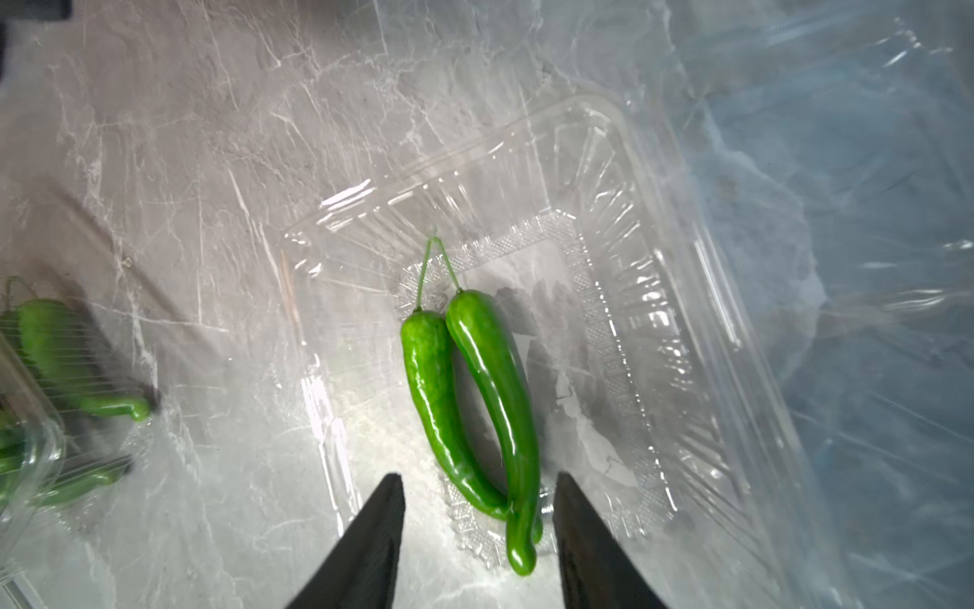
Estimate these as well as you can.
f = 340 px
How far does the hand need to go straight ahead to be even with the pepper located at (475, 326)?
(A) 6.4 cm (B) 4.0 cm
A
How big is the gap between the gripper tips and the container located at (569, 229)?
(A) 11.4 cm (B) 18.1 cm
A
Sideways move to line up with the pepper located at (475, 326), please. (Unit: centimeters)
0.2 cm left.
wrist camera vertical offset from the tool axis to the pepper located at (475, 326)
(Unit: centimeters)
1.2 cm up.
